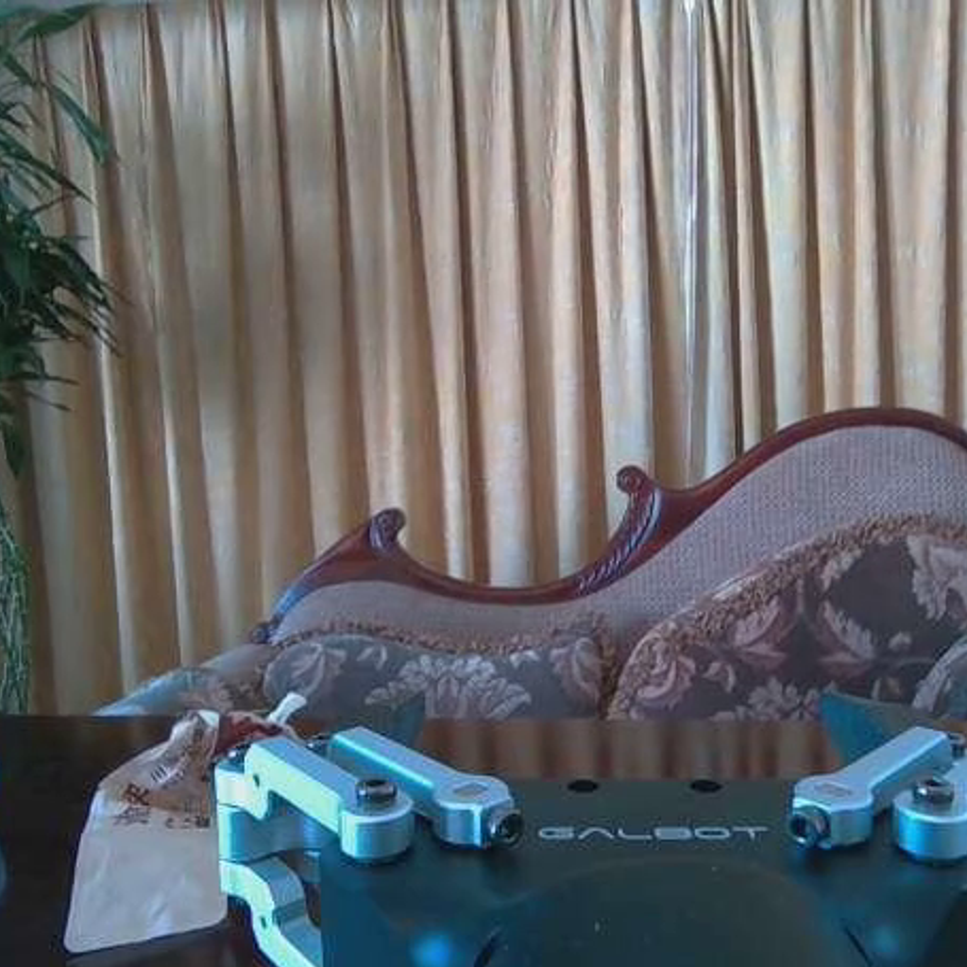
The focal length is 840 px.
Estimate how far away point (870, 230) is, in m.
2.271
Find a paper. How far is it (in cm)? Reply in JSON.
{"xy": [147, 827], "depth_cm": 43.0}
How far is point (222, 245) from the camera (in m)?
2.448
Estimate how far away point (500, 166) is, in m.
2.334
